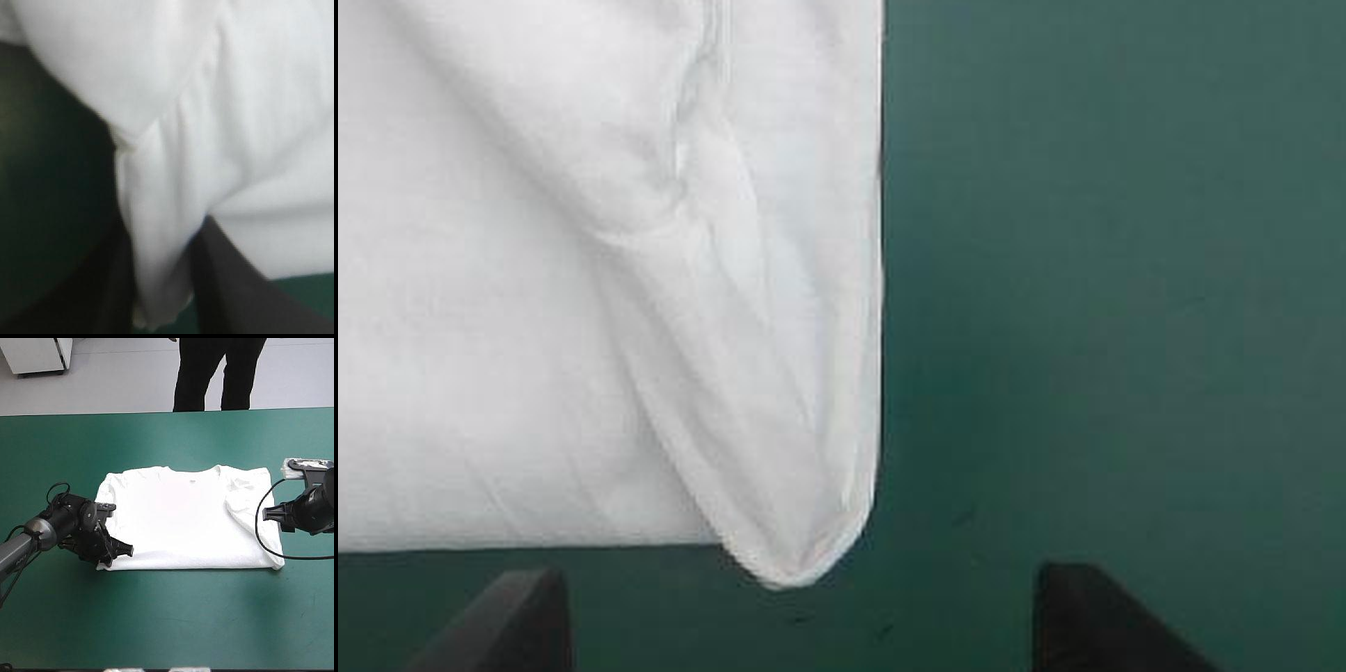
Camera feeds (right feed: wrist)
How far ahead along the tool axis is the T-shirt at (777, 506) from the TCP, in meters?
roughly 0.130 meters
